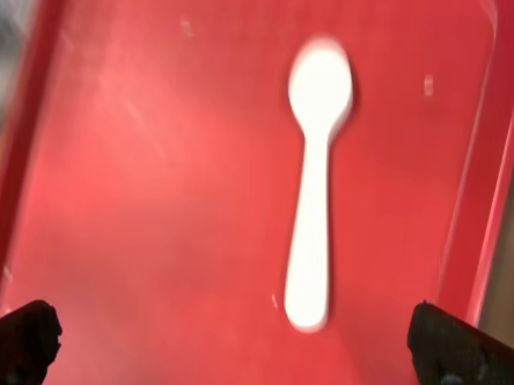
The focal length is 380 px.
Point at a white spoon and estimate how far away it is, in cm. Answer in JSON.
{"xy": [316, 195], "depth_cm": 20.7}
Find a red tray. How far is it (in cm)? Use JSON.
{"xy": [132, 184], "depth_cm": 24.3}
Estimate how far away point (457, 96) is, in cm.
19.5
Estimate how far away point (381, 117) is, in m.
0.20
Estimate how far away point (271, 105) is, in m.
0.22
